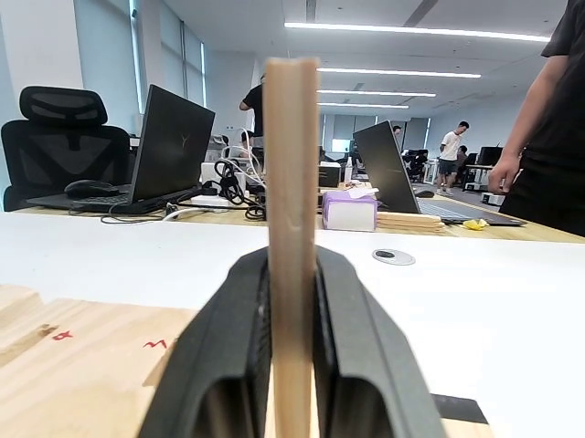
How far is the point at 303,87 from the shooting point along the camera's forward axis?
66mm

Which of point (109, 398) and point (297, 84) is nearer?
point (297, 84)

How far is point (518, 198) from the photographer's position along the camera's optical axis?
90.3 cm

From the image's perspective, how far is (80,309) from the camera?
188 mm

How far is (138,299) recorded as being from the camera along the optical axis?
0.832 feet

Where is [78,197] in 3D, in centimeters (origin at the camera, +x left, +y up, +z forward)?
(49.1, 8.4, 63.7)

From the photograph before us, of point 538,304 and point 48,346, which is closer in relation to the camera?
point 48,346

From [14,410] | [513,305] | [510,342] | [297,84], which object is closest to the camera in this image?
[297,84]

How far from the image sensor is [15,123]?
116.7 cm

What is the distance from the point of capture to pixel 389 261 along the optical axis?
1.223 ft

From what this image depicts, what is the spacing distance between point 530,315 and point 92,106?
1.71 meters

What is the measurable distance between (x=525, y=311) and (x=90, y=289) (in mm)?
415

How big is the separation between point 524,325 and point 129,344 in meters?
0.31

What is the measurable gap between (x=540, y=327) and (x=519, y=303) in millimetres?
42

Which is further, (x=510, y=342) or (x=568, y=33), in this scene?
(x=568, y=33)

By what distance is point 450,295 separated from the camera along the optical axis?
29.0 centimetres

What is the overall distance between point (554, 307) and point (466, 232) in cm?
32.0

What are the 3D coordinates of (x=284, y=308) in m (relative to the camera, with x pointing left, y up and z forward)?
(0.002, -0.021, 0.078)

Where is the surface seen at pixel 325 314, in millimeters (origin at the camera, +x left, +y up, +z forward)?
(-8, -19, 66)

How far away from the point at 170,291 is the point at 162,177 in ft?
1.55

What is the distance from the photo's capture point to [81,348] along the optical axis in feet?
0.50

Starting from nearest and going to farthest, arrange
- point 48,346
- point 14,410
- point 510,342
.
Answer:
point 14,410 → point 48,346 → point 510,342

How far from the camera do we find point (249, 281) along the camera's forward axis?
0.07 meters
